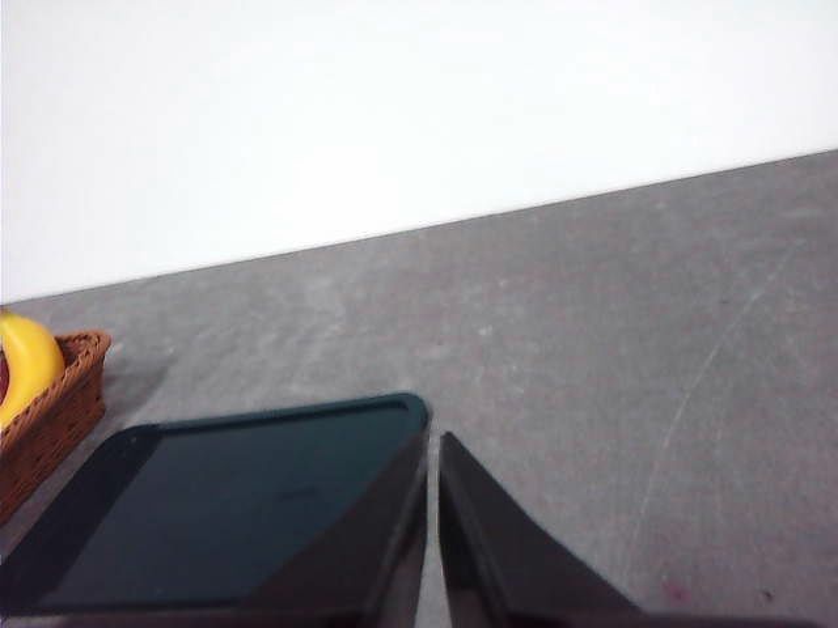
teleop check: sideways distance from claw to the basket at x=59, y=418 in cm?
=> 28.8cm left.
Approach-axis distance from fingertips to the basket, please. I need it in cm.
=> Roughly 29.6cm.
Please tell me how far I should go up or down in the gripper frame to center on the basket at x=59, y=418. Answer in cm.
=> 17.1cm down.
